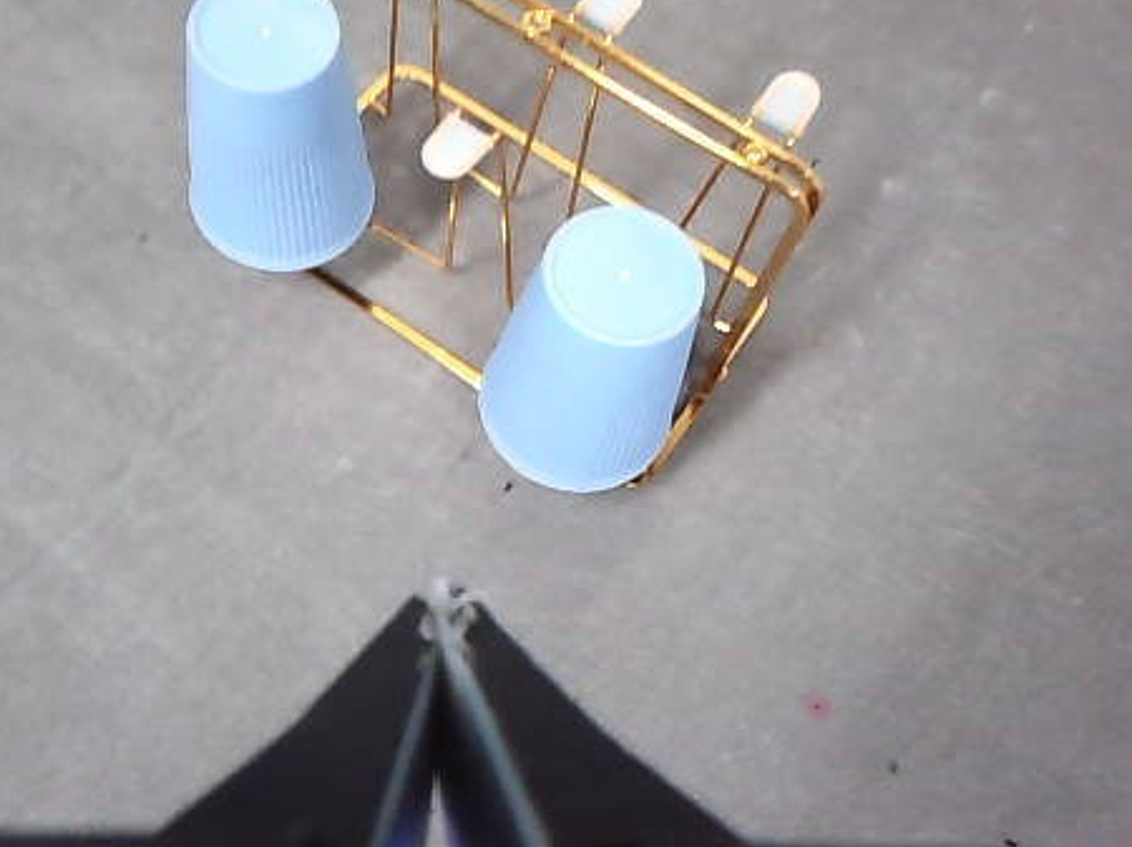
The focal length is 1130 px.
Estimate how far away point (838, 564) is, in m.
0.502
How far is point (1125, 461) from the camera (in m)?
0.526
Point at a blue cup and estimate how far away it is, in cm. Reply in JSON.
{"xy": [285, 192], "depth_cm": 44.6}
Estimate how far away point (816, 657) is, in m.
0.486
